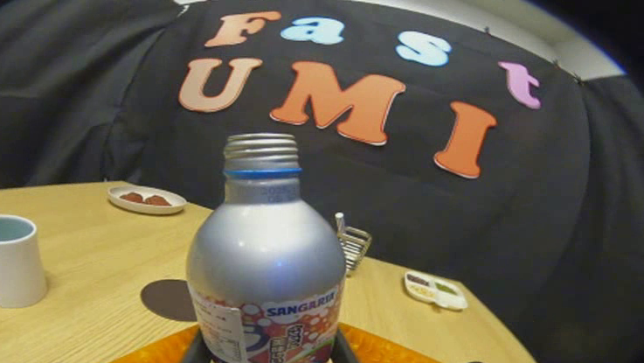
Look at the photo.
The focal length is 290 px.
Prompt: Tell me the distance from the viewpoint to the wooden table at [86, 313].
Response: 18.3 centimetres

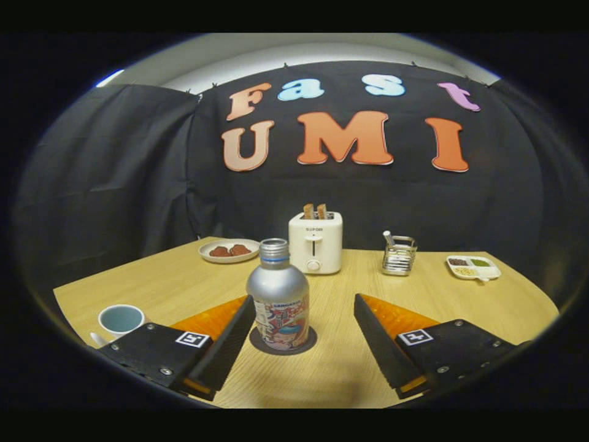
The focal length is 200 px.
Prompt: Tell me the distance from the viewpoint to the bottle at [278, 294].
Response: 19.1 centimetres

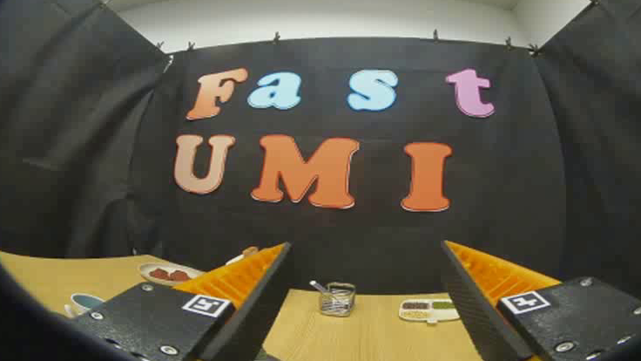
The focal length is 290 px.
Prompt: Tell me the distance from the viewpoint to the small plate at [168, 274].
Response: 82.8 centimetres

